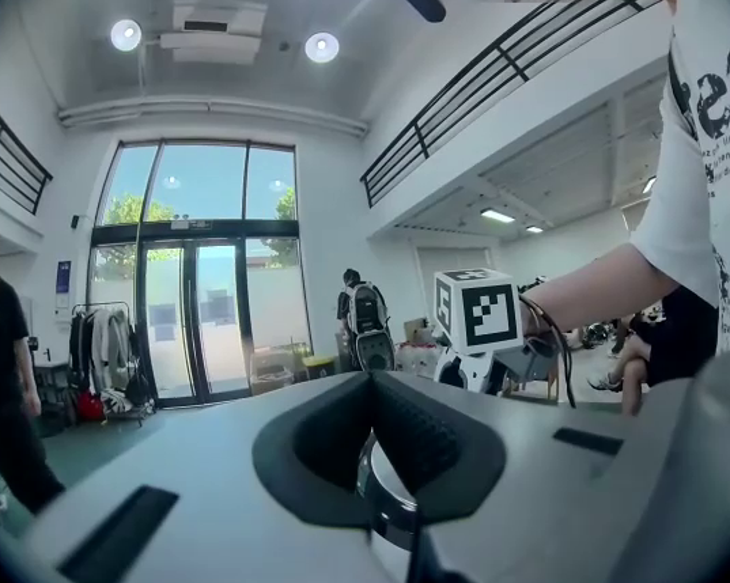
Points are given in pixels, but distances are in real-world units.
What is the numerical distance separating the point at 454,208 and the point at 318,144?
127.64 inches

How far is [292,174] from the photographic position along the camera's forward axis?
12.406 ft

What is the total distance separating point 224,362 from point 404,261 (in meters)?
3.964

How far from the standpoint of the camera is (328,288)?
3660 mm

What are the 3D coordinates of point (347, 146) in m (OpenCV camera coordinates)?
(-0.438, -3.427, 4.174)

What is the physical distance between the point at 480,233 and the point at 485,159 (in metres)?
4.005

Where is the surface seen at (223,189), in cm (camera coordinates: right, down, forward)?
(-262.4, -182.4, 310.0)

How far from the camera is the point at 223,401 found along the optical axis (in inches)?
108.14

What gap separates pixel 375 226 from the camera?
3938 mm

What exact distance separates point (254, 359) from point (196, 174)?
348.2 centimetres

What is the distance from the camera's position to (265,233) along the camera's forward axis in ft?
11.046

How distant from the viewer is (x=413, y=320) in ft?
14.728

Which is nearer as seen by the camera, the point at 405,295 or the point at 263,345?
the point at 263,345

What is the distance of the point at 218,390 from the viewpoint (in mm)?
2737

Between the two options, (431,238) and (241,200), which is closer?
(241,200)

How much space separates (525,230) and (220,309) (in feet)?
25.056

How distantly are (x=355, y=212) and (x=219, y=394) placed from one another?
414.2 centimetres

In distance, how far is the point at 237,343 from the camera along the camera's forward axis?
9.797ft

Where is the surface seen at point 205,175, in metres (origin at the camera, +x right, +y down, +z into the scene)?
(-2.999, -2.089, 2.947)

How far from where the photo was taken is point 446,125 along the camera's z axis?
2.441 meters

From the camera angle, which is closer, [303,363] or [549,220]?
[303,363]
